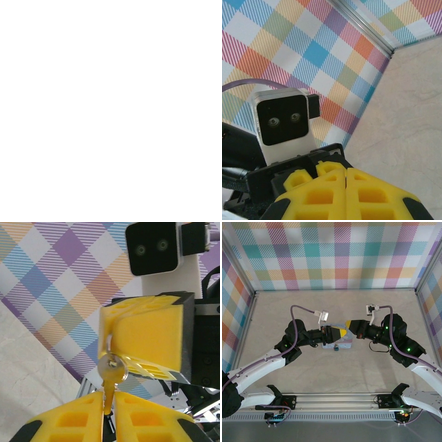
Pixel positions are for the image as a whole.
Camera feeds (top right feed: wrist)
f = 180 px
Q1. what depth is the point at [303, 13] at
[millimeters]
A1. 733 mm

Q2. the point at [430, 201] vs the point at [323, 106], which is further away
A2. the point at [323, 106]

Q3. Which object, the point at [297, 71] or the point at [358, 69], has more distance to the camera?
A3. the point at [358, 69]

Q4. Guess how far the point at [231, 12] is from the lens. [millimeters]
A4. 640 mm

